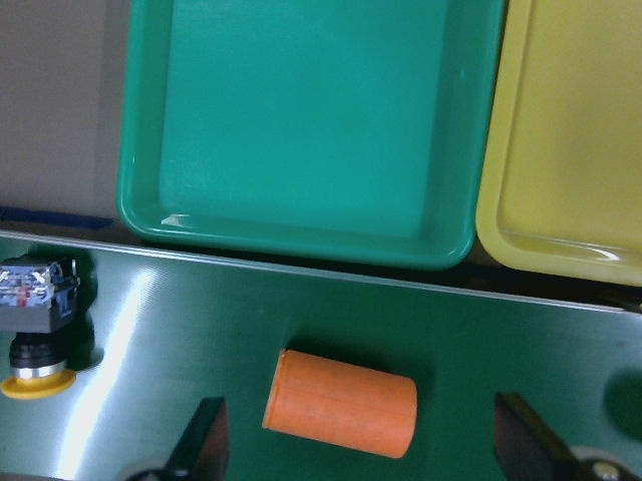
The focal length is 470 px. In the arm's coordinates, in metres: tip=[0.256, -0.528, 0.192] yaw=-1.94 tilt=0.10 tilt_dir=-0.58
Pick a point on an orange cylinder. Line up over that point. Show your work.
Orange cylinder: pixel (324, 400)
Where the gripper would land: (339, 329)
Offset right in the picture: about -0.010 m
Offset up in the picture: about -0.034 m
Picture right, in the arm's axes = (cos(yaw), sin(yaw)) = (cos(-1.94), sin(-1.94)) = (-0.361, -0.933)
Picture up, in the arm's axes = (-sin(yaw), cos(yaw)) = (0.933, -0.361)
Move = offset right * picture right + offset up * picture up = -0.010 * (-0.361, -0.933) + (-0.034) * (0.933, -0.361) = (-0.028, 0.022) m
New position = tip + move = (0.256, -0.528) + (-0.028, 0.022) = (0.228, -0.506) m
Distance to move = sqrt((-0.028)^2 + 0.022^2) = 0.036 m
Already lined up (within 0.02 m)? 0.036 >= 0.02, so no
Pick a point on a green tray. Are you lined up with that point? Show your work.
Green tray: pixel (311, 129)
Where the gripper would land: (339, 329)
Offset right in the picture: about -0.015 m
Offset up in the picture: about 0.136 m
Picture right, in the arm's axes = (cos(yaw), sin(yaw)) = (cos(-1.94), sin(-1.94)) = (-0.361, -0.933)
Picture up, in the arm's axes = (-sin(yaw), cos(yaw)) = (0.933, -0.361)
Move = offset right * picture right + offset up * picture up = -0.015 * (-0.361, -0.933) + 0.136 * (0.933, -0.361) = (0.132, -0.035) m
New position = tip + move = (0.256, -0.528) + (0.132, -0.035) = (0.388, -0.563) m
Distance to move = sqrt(0.132^2 + (-0.035)^2) = 0.137 m
Lined up (within 0.02 m)? 0.137 >= 0.02, so no
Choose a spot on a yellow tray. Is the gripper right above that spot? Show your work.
Yellow tray: pixel (560, 204)
Where the gripper would land: (339, 329)
Offset right in the picture: about 0.171 m
Offset up in the picture: about 0.077 m
Picture right, in the arm's axes = (cos(yaw), sin(yaw)) = (cos(-1.94), sin(-1.94)) = (-0.361, -0.933)
Picture up, in the arm's axes = (-sin(yaw), cos(yaw)) = (0.933, -0.361)
Move = offset right * picture right + offset up * picture up = 0.171 * (-0.361, -0.933) + 0.077 * (0.933, -0.361) = (0.010, -0.187) m
New position = tip + move = (0.256, -0.528) + (0.010, -0.187) = (0.266, -0.715) m
Distance to move = sqrt(0.010^2 + (-0.187)^2) = 0.187 m
Lined up (within 0.02 m)? 0.187 >= 0.02, so no
